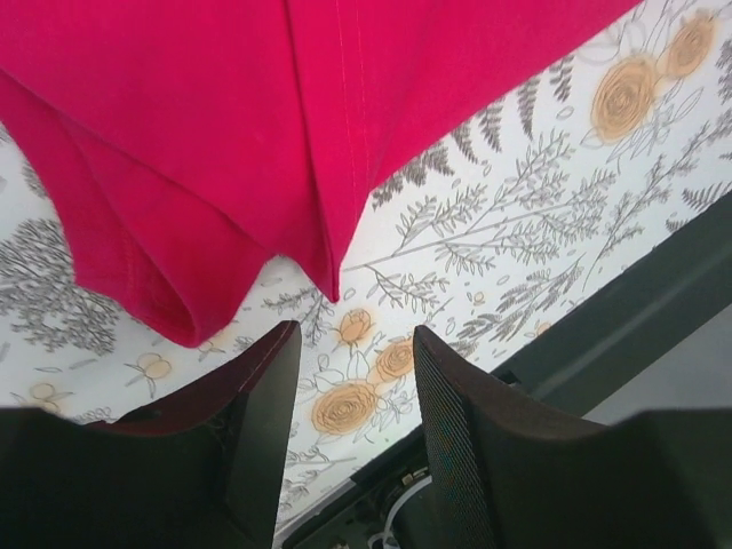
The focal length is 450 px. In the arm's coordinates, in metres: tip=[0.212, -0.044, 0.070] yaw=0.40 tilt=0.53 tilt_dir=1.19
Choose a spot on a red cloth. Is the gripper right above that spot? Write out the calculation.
Red cloth: pixel (201, 137)
Spot straight below the gripper: (315, 275)
Gap right in the picture ≈ -0.035 m
Gap up in the picture ≈ 0.058 m
Picture right, in the arm's axes = (cos(yaw), sin(yaw)) = (cos(0.40), sin(0.40)) = (0.921, 0.389)
Picture up, in the arm's axes = (-sin(yaw), cos(yaw)) = (-0.389, 0.921)
Move = gap right · picture right + gap up · picture up = -0.035 · (0.921, 0.389) + 0.058 · (-0.389, 0.921) = (-0.055, 0.040) m
Goal = tip + move = (0.212, -0.044) + (-0.055, 0.040) = (0.157, -0.004) m
Distance to move = √((-0.055)² + 0.040²) = 0.068 m
Lined up (within 0.02 m)? 0.068 ≥ 0.02, so no
